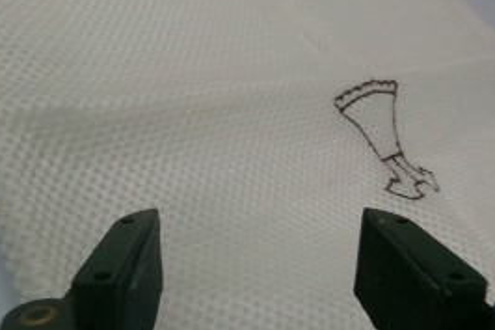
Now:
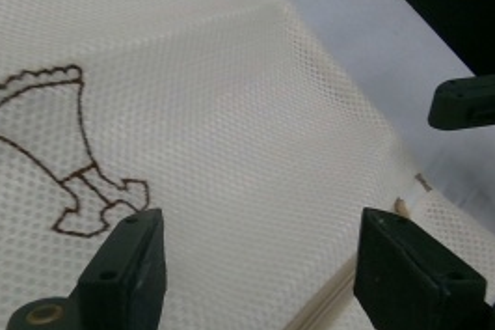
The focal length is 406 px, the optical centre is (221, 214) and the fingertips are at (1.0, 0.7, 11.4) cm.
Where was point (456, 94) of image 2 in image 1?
out of view
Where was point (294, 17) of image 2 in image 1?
out of view
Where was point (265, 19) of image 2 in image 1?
out of view
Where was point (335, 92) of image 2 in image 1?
out of view
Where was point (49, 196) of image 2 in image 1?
[380, 168]
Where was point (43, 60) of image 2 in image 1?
[379, 74]
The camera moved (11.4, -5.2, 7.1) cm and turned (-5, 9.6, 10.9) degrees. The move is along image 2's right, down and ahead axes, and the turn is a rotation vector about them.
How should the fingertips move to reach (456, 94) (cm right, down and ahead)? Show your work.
In image 1: out of view, so can't triangulate
Depth by eye ≈ 22.2 cm
Right of the camera ≈ 13.0 cm
Down from the camera ≈ -6.7 cm
From the fingertips = (right, down, depth) - fingertips = (13.0, -6.7, 22.2) - (1.0, 0.7, 11.4) = (12.0, -7.4, 10.8) cm
Is that point where the fingertips would close? no
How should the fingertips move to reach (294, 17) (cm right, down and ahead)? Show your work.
In image 1: out of view, so can't triangulate
Depth by eye ≈ 28.3 cm
Right of the camera = (x - centre x) · depth / focal length = (294 - 221) · 28.3 / 406 = 5.1 cm
Down from the camera = (y - centre y) · depth / focal length = (17 - 214) · 28.3 / 406 = -13.7 cm
From the fingertips = (right, down, depth) - fingertips = (5.1, -13.7, 28.3) - (1.0, 0.7, 11.4) = (4.1, -14.4, 16.9) cm
Is that point where the fingertips would close? no
